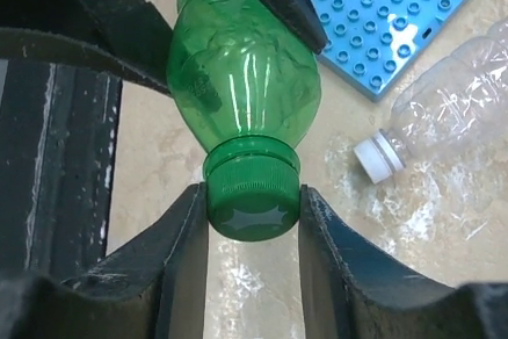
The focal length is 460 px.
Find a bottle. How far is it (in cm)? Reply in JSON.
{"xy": [244, 79], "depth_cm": 15.6}
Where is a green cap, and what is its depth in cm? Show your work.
Location: (252, 172)
Edges: (250, 137), (254, 240)
Span in pixels = √((254 - 250)² + (240 - 137)²) = 103 px
Real span ≈ 3.3 cm
Depth = focal length × real span / span in pixels = 460 × 3.3 / 103 = 14.7 cm
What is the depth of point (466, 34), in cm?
35.4
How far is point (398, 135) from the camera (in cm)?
30.7
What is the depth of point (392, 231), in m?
0.327
